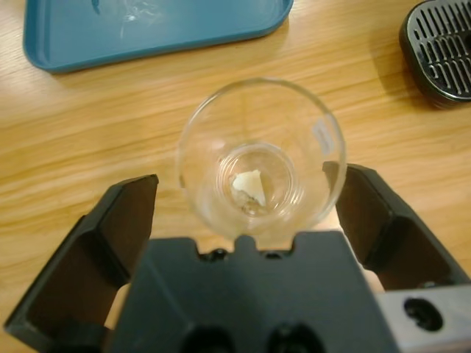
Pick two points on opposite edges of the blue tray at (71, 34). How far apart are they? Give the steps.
Physical size ≈ 21.5 cm
Edge pixels: (23, 36), (263, 36)
Size in pixels = 263 - 23 = 240 px
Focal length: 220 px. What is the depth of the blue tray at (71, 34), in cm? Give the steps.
Distance = focal length · physical size / size in pixels = 220 · 21.5 / 240 = 19.7 cm
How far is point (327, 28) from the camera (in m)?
0.185
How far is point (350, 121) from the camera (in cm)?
17.6
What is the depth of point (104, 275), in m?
0.077
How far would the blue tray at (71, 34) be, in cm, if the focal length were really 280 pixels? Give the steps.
Distance = focal length · physical size / size in pixels = 280 · 21.5 / 240 = 25.1 cm
